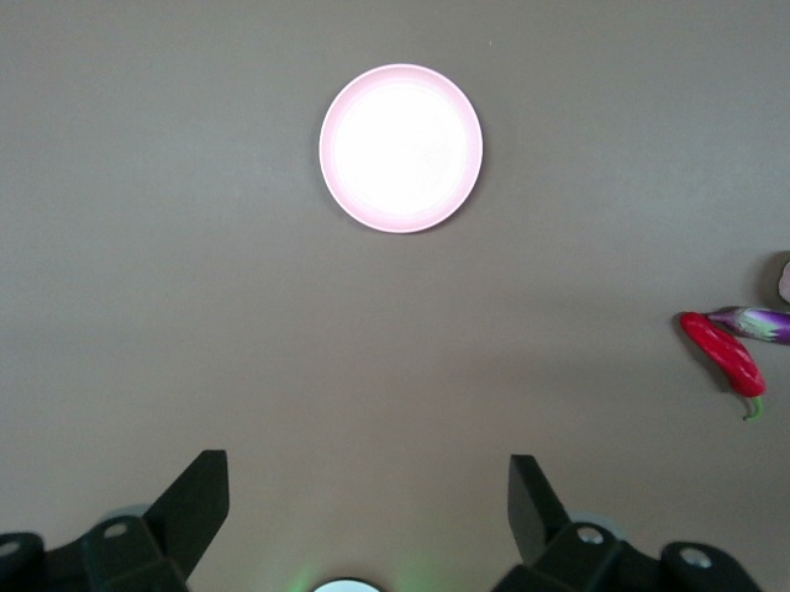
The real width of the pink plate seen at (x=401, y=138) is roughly 20 cm.
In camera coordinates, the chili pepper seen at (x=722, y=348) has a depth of 59 cm.
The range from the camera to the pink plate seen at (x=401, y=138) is 60 cm.
